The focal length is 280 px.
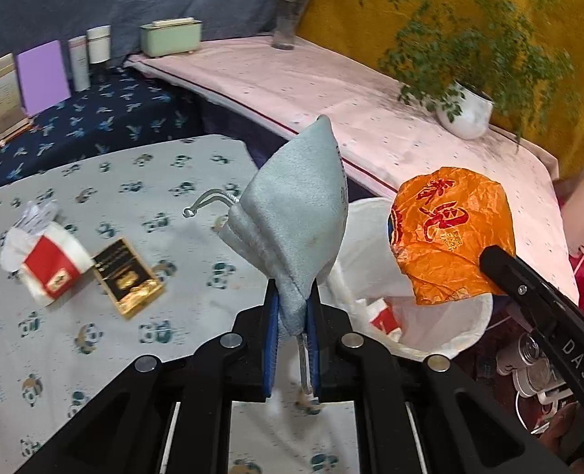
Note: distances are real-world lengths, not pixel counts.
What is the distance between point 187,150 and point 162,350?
33.4 centimetres

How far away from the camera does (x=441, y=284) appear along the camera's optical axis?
0.154m

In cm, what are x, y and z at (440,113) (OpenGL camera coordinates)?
(40.6, 32.9, -63.4)

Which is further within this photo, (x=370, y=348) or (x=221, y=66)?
(x=221, y=66)

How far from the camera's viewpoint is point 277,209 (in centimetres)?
11.3

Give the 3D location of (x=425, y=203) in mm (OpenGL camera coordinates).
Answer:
(95, 22, -183)

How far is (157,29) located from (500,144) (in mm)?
1138

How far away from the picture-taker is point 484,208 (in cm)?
15.3

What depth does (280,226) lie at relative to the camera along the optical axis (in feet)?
0.364

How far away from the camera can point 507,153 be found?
65.4cm

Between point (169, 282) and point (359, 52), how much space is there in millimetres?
1096

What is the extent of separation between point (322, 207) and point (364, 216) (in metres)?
0.312

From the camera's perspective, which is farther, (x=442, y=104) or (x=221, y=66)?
(x=221, y=66)

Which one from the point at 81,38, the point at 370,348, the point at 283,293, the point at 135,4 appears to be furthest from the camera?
the point at 135,4

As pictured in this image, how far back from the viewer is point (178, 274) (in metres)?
0.291

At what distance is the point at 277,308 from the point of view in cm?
10.1

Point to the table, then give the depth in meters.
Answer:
[63, 328], 0.214 meters

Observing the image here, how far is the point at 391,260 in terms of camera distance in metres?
0.484
